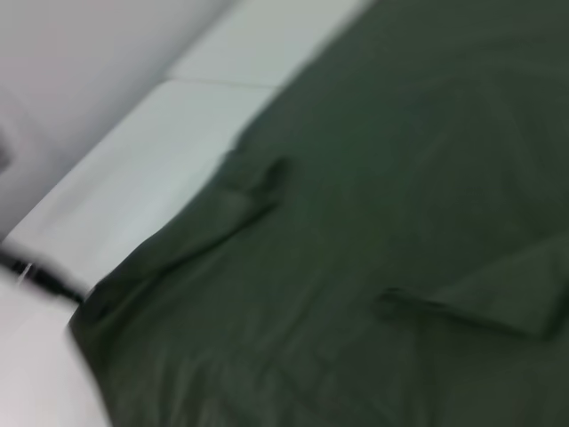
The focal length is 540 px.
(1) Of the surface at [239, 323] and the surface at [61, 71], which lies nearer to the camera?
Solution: The surface at [239, 323].
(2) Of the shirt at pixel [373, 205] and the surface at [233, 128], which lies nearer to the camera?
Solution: The shirt at pixel [373, 205].
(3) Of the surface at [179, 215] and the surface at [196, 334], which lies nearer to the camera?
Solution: The surface at [196, 334].
